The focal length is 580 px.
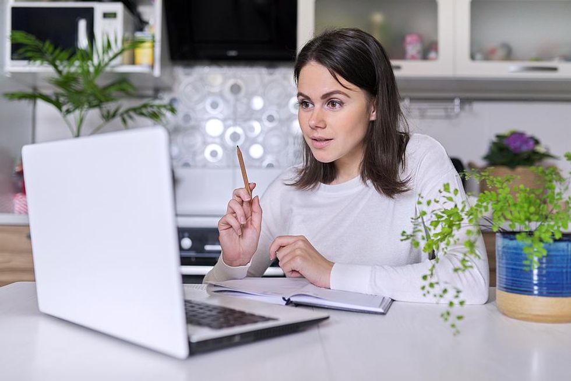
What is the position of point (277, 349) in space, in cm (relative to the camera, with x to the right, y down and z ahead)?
(-1, 19, 69)

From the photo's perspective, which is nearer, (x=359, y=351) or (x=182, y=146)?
(x=359, y=351)

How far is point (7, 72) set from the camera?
8.59 ft

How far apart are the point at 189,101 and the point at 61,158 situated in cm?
225

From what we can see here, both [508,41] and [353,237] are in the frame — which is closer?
[353,237]

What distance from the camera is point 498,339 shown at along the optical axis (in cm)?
76

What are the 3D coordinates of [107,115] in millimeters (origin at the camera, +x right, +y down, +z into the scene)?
(-784, -331, 2564)

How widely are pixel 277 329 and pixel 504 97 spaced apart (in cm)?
242

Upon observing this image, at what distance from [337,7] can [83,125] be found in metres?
1.38

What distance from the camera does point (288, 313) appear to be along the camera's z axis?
79 centimetres

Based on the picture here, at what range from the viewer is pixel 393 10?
266 cm

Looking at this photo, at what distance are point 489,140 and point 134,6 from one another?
1835 millimetres

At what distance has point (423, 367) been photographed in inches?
24.9

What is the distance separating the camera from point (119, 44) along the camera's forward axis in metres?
2.50

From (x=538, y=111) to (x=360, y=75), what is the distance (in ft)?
5.63

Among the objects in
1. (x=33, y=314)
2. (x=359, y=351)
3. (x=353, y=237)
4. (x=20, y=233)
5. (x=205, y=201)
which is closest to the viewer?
(x=359, y=351)

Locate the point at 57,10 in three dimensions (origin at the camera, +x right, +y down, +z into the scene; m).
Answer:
(-0.99, -0.78, 2.53)

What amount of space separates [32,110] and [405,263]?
222cm

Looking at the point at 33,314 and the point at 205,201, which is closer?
the point at 33,314

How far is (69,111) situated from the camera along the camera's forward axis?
8.16 feet

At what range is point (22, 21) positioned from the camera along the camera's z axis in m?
2.53

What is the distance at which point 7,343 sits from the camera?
0.71 m

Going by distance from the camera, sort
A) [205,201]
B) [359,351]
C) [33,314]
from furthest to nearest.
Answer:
[205,201] > [33,314] > [359,351]
